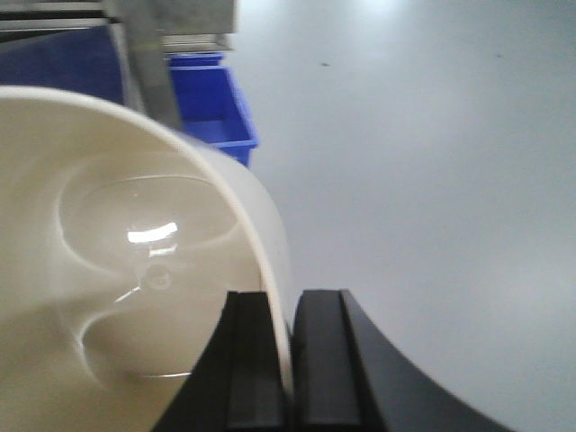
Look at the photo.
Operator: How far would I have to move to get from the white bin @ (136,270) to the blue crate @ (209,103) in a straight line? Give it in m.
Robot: 1.235 m
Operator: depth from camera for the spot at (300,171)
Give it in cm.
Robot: 151.4 cm
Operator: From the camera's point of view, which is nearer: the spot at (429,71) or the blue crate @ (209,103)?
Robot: the blue crate @ (209,103)
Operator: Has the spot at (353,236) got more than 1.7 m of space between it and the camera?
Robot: no
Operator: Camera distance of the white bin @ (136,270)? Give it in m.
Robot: 0.183 m
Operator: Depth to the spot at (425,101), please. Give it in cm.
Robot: 169.0 cm
